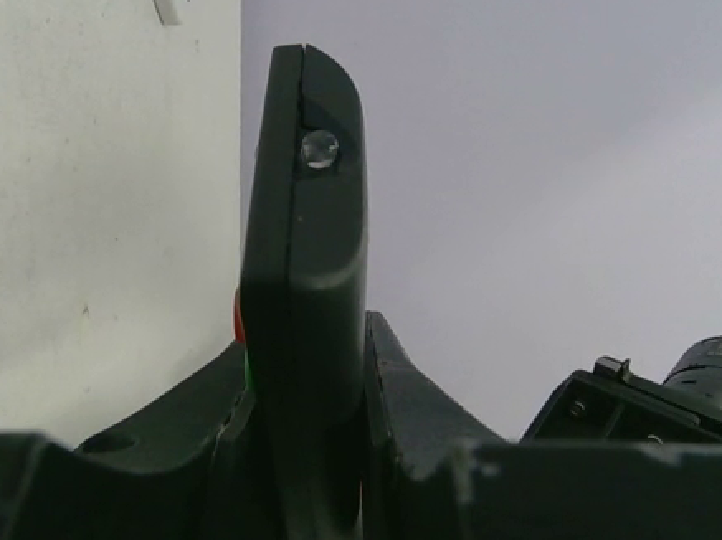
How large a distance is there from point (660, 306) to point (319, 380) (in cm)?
83.9

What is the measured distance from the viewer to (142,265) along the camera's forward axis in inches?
18.85

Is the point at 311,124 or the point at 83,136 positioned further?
the point at 83,136

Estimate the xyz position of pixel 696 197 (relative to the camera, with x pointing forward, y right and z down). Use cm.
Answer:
(80.8, 41.6, -9.1)

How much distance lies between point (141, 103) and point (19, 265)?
19.1cm

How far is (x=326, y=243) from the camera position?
2.87 inches

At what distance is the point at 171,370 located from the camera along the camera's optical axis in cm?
55.3

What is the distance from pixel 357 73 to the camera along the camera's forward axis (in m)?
0.804

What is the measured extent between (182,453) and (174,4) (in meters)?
0.487

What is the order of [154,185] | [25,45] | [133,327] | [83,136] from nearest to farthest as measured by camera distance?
[25,45]
[83,136]
[133,327]
[154,185]

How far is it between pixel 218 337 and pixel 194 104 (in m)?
0.256

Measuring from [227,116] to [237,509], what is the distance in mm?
685

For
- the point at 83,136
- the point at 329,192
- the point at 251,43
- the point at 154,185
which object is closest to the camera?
the point at 329,192

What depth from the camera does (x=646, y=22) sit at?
0.786m

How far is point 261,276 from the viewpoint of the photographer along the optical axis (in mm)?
70

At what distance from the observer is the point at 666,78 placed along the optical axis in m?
0.793

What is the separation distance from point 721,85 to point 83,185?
75.5 centimetres

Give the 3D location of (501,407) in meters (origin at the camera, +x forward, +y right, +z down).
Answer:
(0.846, 0.180, 0.176)

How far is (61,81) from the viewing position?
34.7cm

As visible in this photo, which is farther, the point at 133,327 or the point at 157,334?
the point at 157,334

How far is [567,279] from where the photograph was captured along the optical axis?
824 mm

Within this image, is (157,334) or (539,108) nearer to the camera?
(157,334)

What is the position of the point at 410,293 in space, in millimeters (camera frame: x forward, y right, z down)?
(832, 63, 29)
